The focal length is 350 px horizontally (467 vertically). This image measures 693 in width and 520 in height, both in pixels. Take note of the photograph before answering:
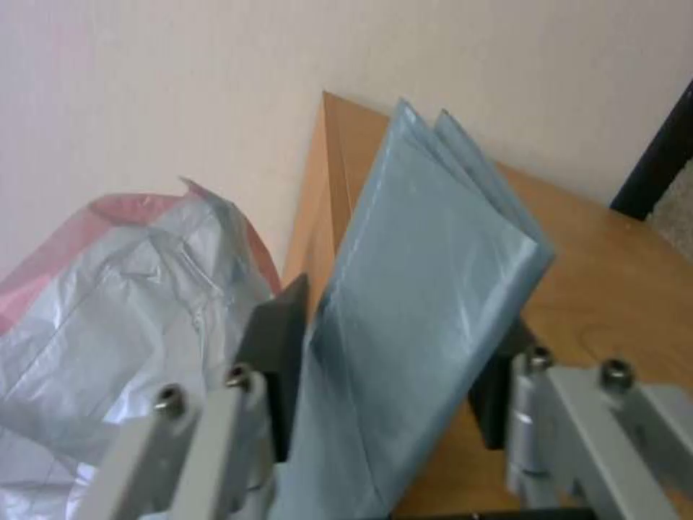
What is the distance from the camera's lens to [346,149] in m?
0.307

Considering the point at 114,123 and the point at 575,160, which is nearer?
the point at 114,123

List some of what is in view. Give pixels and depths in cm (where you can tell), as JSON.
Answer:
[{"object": "nightstand", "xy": [613, 274], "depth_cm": 32.1}, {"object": "garbage bag", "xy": [411, 303]}]

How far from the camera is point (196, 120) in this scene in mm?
374

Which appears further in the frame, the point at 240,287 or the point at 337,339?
the point at 240,287

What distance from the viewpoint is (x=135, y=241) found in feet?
0.548

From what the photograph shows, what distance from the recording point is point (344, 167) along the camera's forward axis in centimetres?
28.5

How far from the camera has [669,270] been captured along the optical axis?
14.90 inches

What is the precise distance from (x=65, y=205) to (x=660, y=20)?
706 millimetres

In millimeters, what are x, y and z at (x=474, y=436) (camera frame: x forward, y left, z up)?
(147, -54, -55)

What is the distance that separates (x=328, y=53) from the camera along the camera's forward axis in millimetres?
366

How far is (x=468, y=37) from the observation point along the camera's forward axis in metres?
0.380

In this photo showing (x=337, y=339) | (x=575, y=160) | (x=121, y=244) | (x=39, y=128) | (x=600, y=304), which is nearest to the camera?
(x=337, y=339)

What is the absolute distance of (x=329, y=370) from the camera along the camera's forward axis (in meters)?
0.120

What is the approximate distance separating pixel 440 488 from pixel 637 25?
0.494 m

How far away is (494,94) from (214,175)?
0.336 meters

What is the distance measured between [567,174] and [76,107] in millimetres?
593

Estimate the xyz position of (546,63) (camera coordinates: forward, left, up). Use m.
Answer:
(0.408, -0.236, 0.176)
